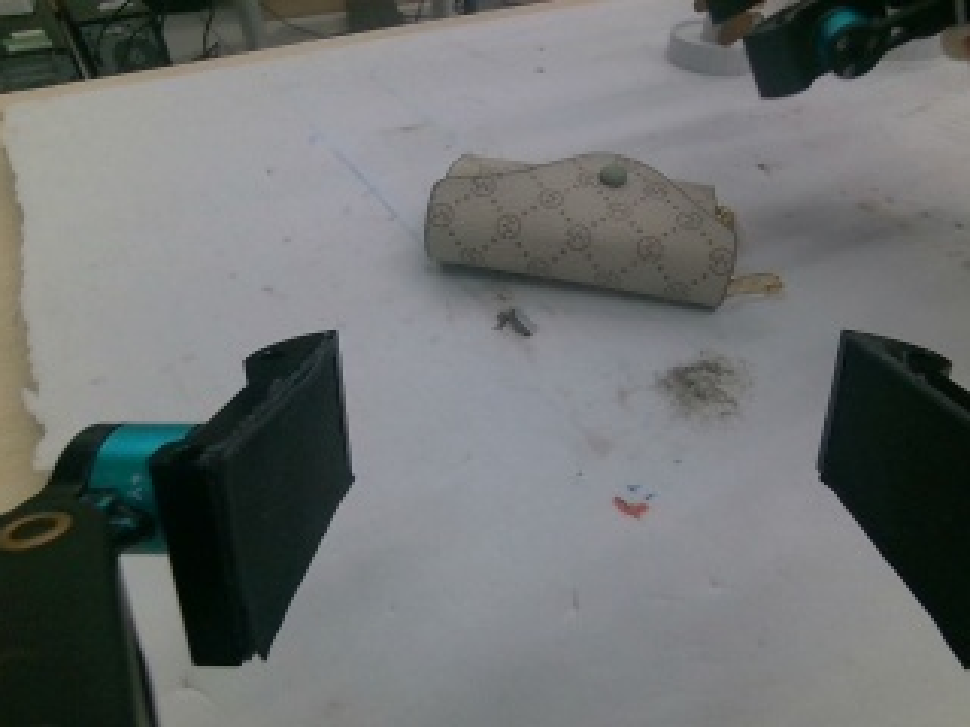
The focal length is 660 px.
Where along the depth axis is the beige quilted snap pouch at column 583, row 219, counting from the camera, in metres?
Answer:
Approximately 0.229 metres.
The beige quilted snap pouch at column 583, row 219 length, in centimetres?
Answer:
Somewhere around 10.7 centimetres.
